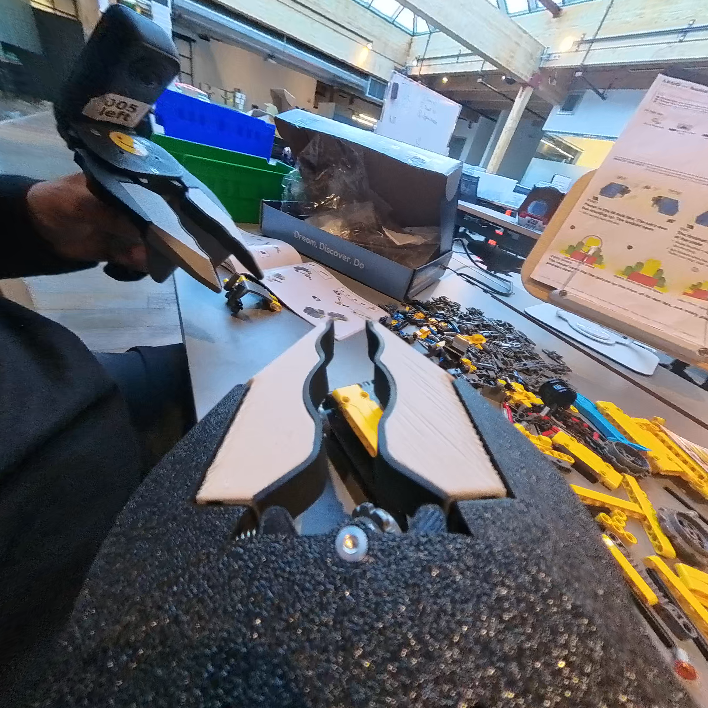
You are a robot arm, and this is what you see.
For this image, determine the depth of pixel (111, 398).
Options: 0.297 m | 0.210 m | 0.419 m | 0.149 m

0.210 m

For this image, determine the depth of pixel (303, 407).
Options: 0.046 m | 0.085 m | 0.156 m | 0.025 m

0.085 m

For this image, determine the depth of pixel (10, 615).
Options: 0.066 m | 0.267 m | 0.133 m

0.133 m

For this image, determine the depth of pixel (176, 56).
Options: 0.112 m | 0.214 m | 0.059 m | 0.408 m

0.214 m

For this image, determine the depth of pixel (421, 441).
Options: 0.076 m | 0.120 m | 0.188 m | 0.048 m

0.076 m

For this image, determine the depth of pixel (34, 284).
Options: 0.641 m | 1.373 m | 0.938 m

1.373 m

